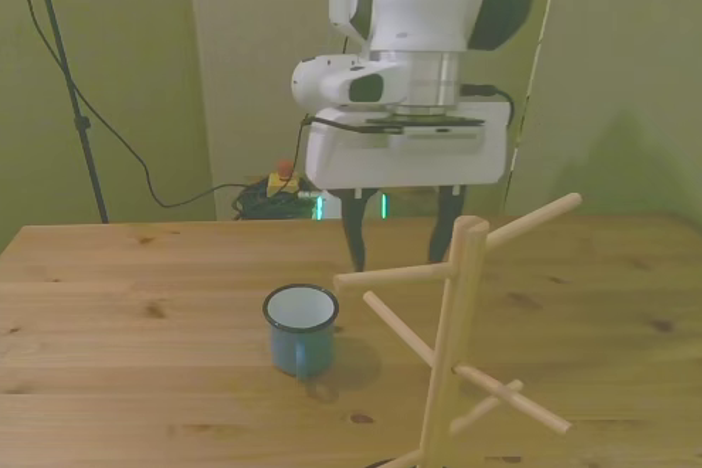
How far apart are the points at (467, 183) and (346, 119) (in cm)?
15.2
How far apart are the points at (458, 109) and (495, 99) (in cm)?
4.8
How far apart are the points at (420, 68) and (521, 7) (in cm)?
15.3
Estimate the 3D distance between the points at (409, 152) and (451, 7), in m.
0.13
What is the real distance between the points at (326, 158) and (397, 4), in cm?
14.3
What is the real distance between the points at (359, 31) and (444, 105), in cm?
13.5
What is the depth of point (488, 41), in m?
0.58
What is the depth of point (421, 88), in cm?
49.7
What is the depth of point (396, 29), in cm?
49.3
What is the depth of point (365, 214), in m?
0.56
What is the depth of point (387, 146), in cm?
53.6
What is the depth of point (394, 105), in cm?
50.5
